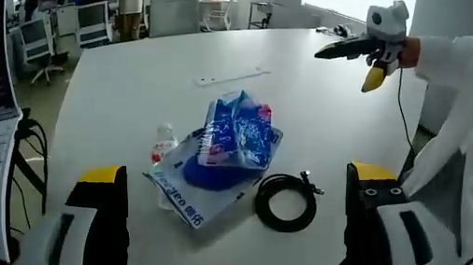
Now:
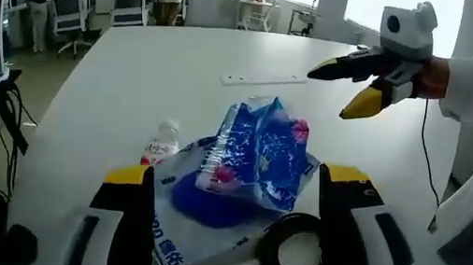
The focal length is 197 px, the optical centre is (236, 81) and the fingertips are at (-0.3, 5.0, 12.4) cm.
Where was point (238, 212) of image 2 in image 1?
[232, 176]
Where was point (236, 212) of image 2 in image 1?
[230, 176]
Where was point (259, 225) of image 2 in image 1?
[248, 182]
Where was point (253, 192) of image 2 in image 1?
[239, 159]
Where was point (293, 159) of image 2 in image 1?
[263, 133]
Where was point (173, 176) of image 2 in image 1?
[181, 161]
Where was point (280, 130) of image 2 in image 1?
[250, 114]
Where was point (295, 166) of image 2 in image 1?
[265, 138]
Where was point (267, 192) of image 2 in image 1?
[249, 158]
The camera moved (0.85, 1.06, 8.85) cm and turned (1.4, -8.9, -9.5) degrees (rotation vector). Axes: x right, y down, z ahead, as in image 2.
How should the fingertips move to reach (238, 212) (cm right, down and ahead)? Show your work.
Match in image 1: (232, 176)
Lens distortion: too large to triangulate
Depth ≈ 16.6 cm
Right of the camera ≈ 0.2 cm
Down from the camera ≈ 13.2 cm
From the fingertips = (right, down, depth) − fingertips = (0.2, 13.2, 16.6) − (-0.3, 5.0, 12.4) = (0.5, 8.2, 4.2) cm
Between the fingers? no
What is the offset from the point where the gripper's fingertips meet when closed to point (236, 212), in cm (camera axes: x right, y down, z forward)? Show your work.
Match in image 1: (230, 176)
Lens distortion: too large to triangulate
Depth ≈ 16.5 cm
Right of the camera ≈ -0.1 cm
Down from the camera ≈ 13.1 cm
From the fingertips = (right, down, depth) − fingertips = (-0.1, 13.1, 16.5) − (-0.3, 5.0, 12.4) = (0.2, 8.1, 4.1) cm
Between the fingers? no
